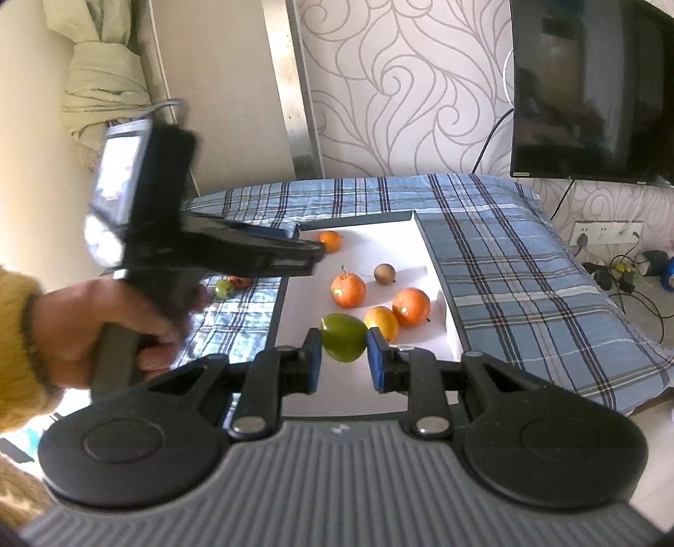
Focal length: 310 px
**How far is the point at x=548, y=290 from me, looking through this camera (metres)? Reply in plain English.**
Seen from the camera, the point at x=548, y=290 lies at a depth of 0.33 m.

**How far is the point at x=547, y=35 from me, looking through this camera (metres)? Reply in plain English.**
Seen from the camera, the point at x=547, y=35 lies at a depth of 0.42 m.

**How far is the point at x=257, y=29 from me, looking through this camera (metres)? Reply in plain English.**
Seen from the camera, the point at x=257, y=29 lies at a depth of 0.53 m.

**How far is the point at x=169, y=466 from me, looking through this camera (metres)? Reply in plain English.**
Seen from the camera, the point at x=169, y=466 lies at a depth of 0.04 m.

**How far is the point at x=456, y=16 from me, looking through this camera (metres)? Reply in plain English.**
Seen from the camera, the point at x=456, y=16 lies at a depth of 0.51 m.

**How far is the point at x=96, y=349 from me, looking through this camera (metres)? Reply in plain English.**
Seen from the camera, the point at x=96, y=349 lies at a depth of 0.14 m.

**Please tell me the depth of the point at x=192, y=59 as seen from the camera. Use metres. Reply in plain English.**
From the look of it, the point at x=192, y=59 is 0.57 m from the camera.

